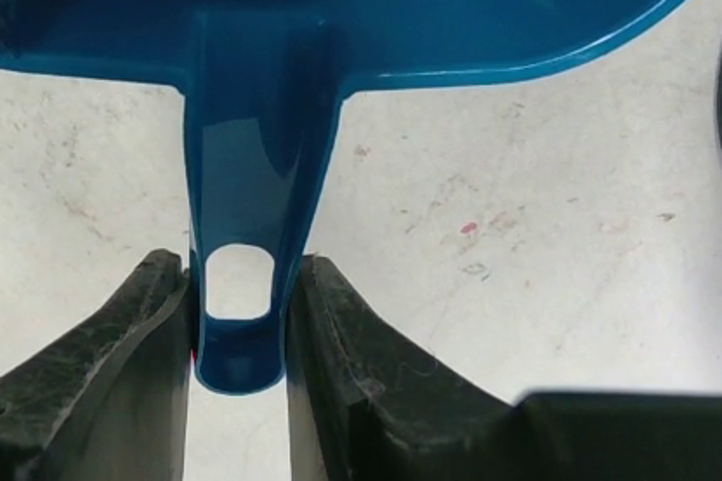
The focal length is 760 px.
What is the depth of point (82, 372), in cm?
8.4
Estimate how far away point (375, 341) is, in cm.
9.4
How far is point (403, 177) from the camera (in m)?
0.23
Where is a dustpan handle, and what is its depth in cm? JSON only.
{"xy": [261, 92], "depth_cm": 10.5}
